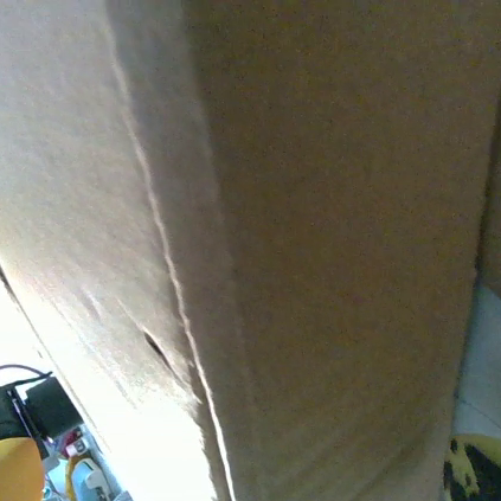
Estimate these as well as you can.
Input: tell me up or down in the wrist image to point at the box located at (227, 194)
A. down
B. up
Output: B
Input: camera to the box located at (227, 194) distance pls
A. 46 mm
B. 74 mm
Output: A
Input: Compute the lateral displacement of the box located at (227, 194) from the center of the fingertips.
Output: 2 mm to the left
